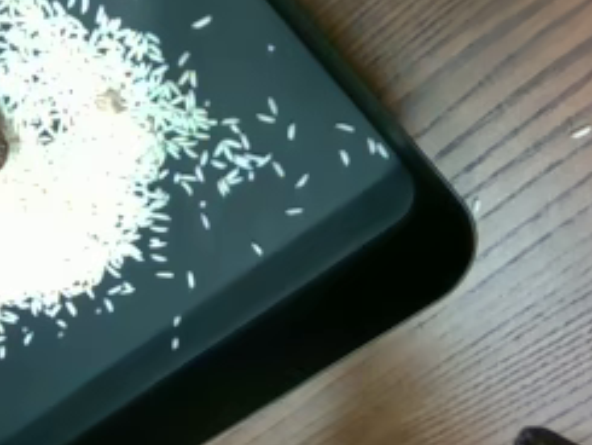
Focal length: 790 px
The distance between the lens and the surface at <213, 47> is 0.26 metres.
In terms of distance to the camera, between the surface at <218, 226> and the surface at <537, 407> the larger belongs to the surface at <537, 407>.
The distance between the lens and the surface at <254, 76> is 0.27 metres.
In camera coordinates, the surface at <119, 32> has a depth of 0.26 metres.
The z-distance from the camera to the surface at <370, 110> is 0.28 metres.
The distance from the camera to the surface at <448, 235> is 0.28 metres.
The segment joining the surface at <254, 76> and the surface at <448, 235> has a length of 0.08 metres.
